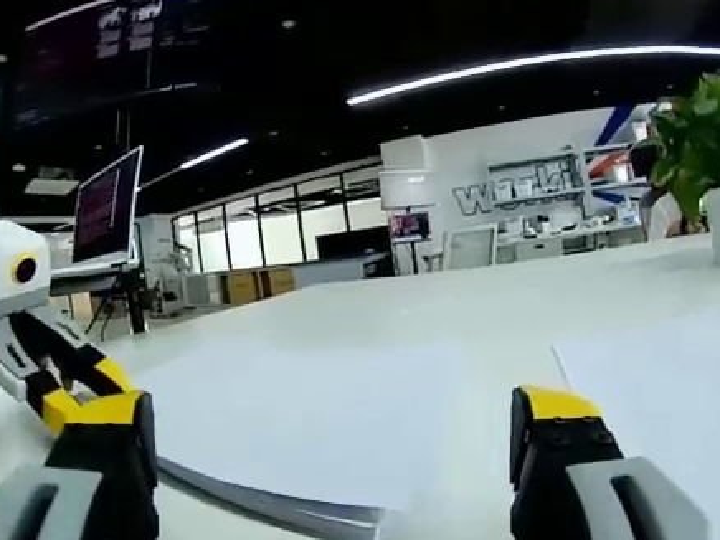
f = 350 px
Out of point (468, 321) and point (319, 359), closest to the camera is point (319, 359).
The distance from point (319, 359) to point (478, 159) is 5.3m.
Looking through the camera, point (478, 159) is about 5.0m away.
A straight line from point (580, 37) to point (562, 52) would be 0.3m long.
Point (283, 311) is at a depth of 0.8m.
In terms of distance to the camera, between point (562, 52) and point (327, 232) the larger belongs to point (327, 232).
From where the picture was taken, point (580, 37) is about 2.5m away.
